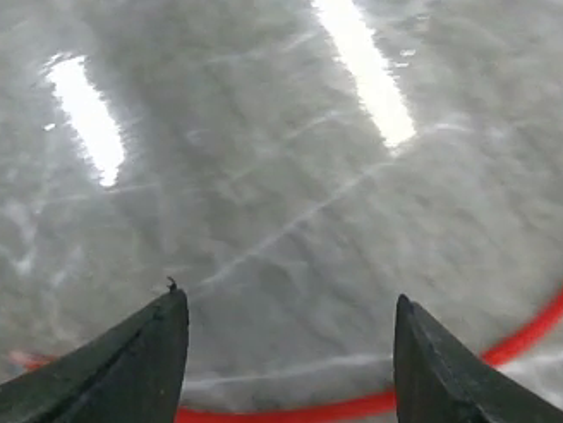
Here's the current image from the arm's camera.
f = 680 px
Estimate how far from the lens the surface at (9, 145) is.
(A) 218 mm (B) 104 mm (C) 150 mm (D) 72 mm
(A) 218 mm
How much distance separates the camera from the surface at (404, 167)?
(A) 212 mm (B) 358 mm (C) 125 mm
(A) 212 mm
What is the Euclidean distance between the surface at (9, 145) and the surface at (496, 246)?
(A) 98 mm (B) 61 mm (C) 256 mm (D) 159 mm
(D) 159 mm
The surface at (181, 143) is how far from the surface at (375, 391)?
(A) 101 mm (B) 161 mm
(A) 101 mm
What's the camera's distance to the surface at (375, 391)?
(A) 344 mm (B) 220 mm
(B) 220 mm
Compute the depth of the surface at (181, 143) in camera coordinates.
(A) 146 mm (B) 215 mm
(B) 215 mm
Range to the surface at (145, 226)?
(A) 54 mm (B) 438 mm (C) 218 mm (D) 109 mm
(C) 218 mm
